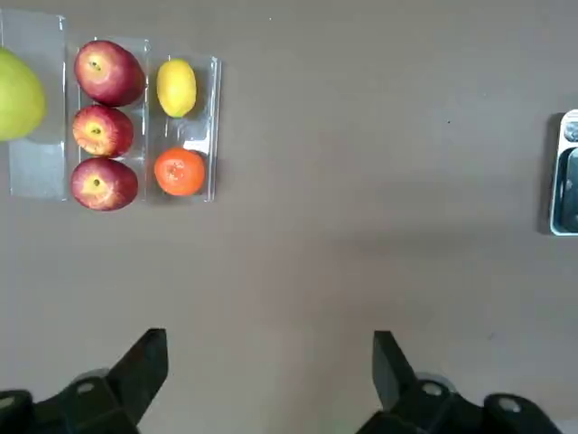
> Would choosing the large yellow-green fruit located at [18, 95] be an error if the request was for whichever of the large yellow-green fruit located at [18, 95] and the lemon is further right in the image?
yes
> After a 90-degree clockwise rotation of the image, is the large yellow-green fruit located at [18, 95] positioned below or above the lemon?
above
